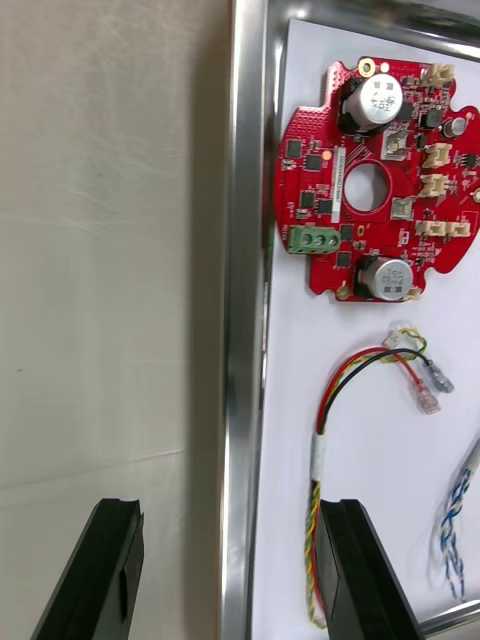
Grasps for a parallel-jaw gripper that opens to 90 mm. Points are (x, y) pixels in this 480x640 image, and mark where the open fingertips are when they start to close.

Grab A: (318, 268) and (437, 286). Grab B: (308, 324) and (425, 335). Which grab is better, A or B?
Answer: A

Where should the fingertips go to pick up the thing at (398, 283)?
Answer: [[371, 323], [391, 231]]

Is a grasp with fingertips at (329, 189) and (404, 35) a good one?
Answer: Yes

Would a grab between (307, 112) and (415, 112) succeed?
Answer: Yes

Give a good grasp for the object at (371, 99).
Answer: [[359, 169], [393, 64]]

